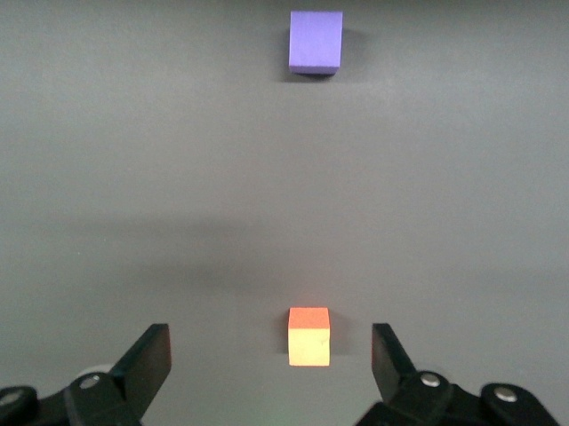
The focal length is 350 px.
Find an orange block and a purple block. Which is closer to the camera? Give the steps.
Orange block: pixel (308, 335), depth: about 49.6 cm
Purple block: pixel (316, 42), depth: about 40.3 cm
Depths: 40.3 < 49.6
Closer: purple block
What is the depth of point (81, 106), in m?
0.494
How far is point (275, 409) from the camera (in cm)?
60.3
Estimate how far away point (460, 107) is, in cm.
46.7
